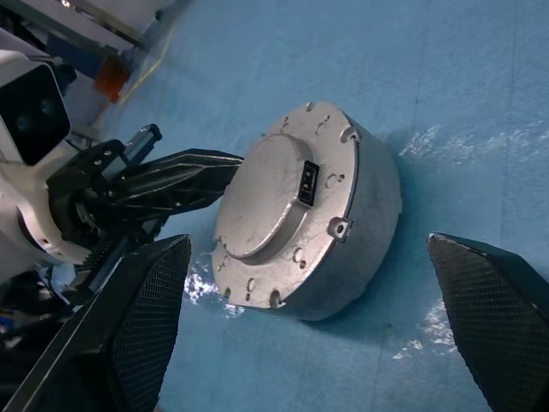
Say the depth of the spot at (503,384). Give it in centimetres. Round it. That's 7 cm.
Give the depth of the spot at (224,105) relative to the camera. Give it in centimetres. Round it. That's 34 cm.
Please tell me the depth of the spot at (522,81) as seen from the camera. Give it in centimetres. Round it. 13 cm.
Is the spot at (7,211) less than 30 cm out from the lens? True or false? true
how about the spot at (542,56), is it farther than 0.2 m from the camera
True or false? false
